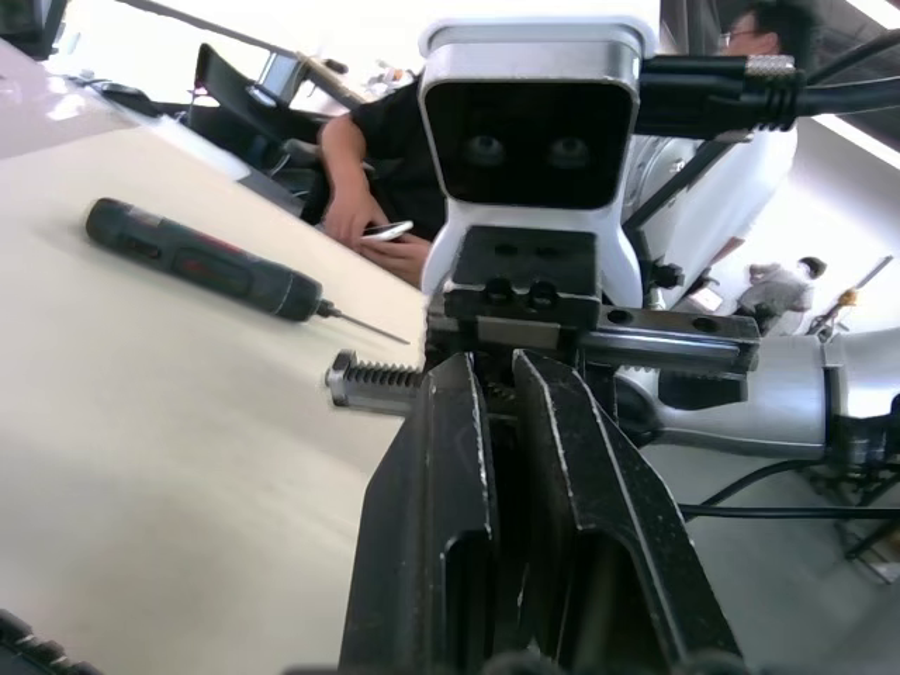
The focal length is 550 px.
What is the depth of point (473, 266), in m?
0.132
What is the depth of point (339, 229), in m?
0.874
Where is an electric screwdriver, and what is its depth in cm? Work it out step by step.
Position in the image: (197, 265)
Edges: (239, 300), (256, 257)
Size in pixels = sqrt((256 - 239)^2 + (300 - 257)^2) = 46 px
Real size ≈ 3.6 cm
Distance = focal length * real size / size in pixels = 550 * 3.6 / 46 = 43.0 cm
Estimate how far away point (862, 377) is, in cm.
26.3
